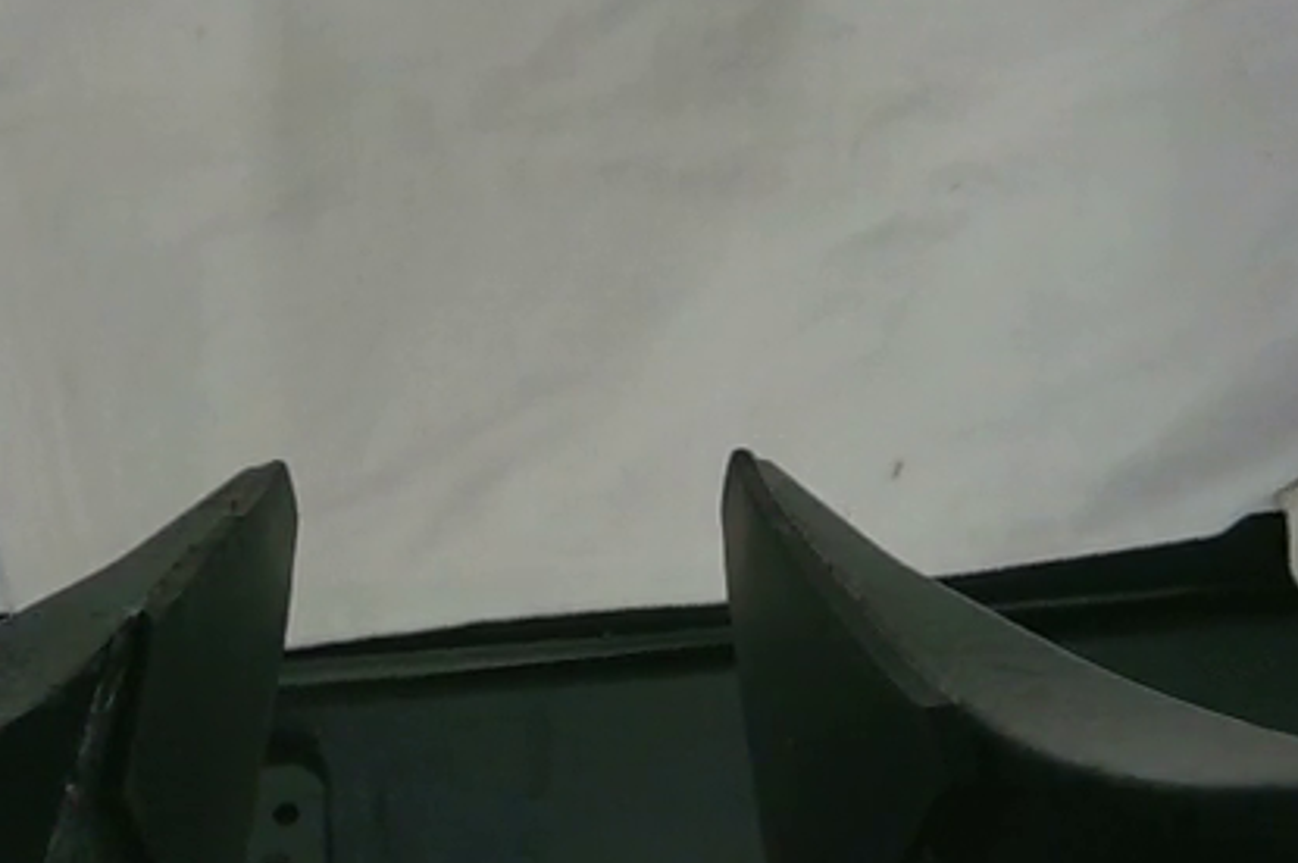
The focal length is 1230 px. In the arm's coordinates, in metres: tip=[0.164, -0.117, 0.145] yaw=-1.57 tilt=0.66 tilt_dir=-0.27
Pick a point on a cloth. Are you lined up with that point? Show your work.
Cloth: at (514, 54)
Where the gripper would land if lowered straight down: (388, 280)
Gap right in the image ≈ 0.029 m
Gap up in the image ≈ 0.050 m
Image right, in the arm's axes = (cos(yaw), sin(yaw)) = (cos(-1.57), sin(-1.57)) = (0.001, -1.000)
Image up, in the arm's axes = (-sin(yaw), cos(yaw)) = (1.000, 0.001)
Move = gap right × image right + gap up × image up = 0.029 × (0.001, -1.000) + 0.050 × (1.000, 0.001) = (0.050, -0.029) m
New position = tip + move = (0.164, -0.117) + (0.050, -0.029) = (0.214, -0.146) m
Distance to move = √(0.050² + (-0.029)²) = 0.058 m
Lined up (within 0.02 m)? 0.058 ≥ 0.02, so no
